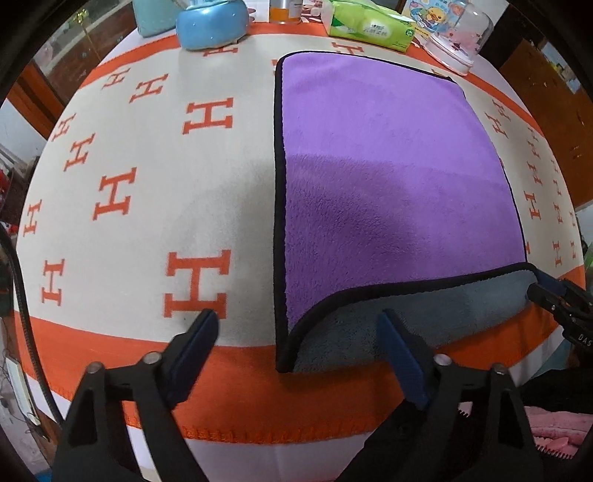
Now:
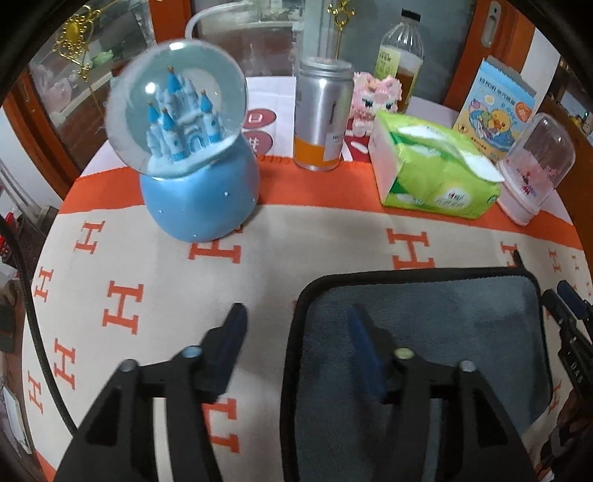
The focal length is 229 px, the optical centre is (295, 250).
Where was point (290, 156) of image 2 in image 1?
[267, 21]
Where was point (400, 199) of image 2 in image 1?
[340, 30]
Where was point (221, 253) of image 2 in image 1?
[225, 51]
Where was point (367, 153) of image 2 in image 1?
[320, 21]
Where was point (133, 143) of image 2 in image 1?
out of view
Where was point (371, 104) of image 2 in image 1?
out of view
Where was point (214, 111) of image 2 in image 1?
out of view
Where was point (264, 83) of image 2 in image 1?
out of view
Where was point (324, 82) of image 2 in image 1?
out of view
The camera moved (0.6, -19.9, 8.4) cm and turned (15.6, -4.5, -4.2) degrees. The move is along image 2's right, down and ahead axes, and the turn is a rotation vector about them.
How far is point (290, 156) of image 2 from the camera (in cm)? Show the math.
Same point in image 1: (267, 21)
Lens distortion: too large to triangulate
Estimated depth ≈ 23.8 cm
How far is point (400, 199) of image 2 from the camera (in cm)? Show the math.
Same point in image 1: (340, 30)
Lens distortion: too large to triangulate
Estimated depth ≈ 19.3 cm
